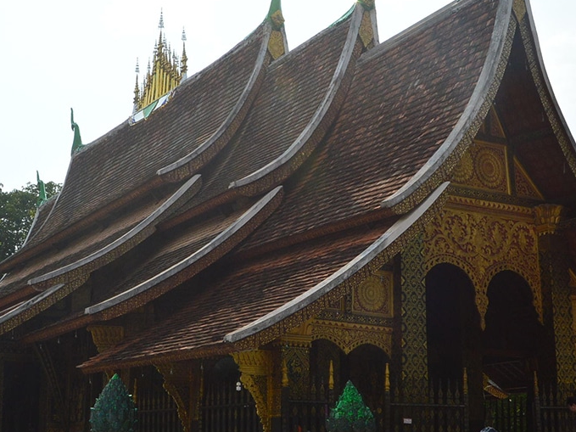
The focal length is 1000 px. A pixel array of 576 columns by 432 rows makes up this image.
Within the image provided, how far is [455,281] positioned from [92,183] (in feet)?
30.3

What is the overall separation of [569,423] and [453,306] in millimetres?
2599

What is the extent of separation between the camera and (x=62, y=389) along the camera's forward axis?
46.3 ft

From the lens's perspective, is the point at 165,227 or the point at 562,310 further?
the point at 165,227

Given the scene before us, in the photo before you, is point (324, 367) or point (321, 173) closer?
point (324, 367)

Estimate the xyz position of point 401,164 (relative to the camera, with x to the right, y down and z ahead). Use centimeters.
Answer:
(124, -56, 1087)

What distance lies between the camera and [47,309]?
12973mm

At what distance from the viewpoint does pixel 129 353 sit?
10.3m

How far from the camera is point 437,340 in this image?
13.6m

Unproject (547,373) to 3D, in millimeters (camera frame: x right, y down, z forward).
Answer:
(2991, 1817, 11398)

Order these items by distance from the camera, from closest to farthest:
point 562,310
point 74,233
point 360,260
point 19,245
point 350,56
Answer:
point 360,260 → point 562,310 → point 350,56 → point 74,233 → point 19,245

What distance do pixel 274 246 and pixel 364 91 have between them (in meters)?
3.07

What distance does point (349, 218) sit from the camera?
10350 mm

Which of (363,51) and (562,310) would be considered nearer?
(562,310)

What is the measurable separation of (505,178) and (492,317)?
106 inches

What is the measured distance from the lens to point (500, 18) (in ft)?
36.3

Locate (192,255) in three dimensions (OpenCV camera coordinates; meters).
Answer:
(-1.07, 0.44, 11.32)

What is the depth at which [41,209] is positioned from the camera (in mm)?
22769

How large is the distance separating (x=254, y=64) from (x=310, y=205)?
5262mm

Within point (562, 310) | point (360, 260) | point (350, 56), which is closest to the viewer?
point (360, 260)

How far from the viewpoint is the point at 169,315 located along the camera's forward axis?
11.3 m

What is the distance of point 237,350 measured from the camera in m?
8.72

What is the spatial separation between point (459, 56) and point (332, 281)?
399 cm
